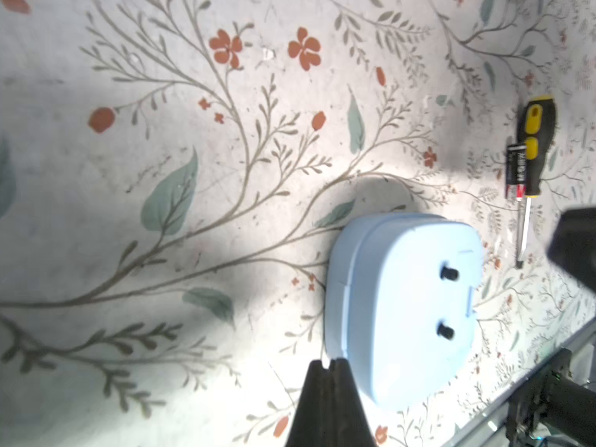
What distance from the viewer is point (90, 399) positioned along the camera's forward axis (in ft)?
0.318

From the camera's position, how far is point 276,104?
0.115 m

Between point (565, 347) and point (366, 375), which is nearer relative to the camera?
point (366, 375)

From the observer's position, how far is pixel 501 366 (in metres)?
0.260

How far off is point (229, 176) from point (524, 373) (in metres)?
0.413

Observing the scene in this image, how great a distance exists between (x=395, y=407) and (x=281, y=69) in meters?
0.154

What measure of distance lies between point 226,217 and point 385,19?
0.426 ft

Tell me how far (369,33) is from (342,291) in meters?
0.125

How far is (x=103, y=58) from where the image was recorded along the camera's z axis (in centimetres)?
8.9

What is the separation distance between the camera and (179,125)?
3.93 inches

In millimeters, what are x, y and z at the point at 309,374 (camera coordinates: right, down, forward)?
(4, 47, 86)

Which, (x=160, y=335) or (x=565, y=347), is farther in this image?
(x=565, y=347)

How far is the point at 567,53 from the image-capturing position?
0.836ft

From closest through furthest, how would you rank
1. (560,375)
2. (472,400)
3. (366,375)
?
(366,375), (472,400), (560,375)

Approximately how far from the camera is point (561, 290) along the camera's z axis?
332 mm

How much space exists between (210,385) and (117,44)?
0.123 meters

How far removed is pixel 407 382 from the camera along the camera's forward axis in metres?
0.121

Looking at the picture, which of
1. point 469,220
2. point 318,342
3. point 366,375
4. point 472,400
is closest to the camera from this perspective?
point 366,375

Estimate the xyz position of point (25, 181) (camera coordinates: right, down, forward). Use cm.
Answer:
(-7.8, -1.1, 8.4)

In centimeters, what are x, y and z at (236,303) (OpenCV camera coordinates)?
(-2.6, 3.3, 11.7)

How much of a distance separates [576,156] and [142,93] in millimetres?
464

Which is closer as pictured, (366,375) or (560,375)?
(366,375)

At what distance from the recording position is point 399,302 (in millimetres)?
112
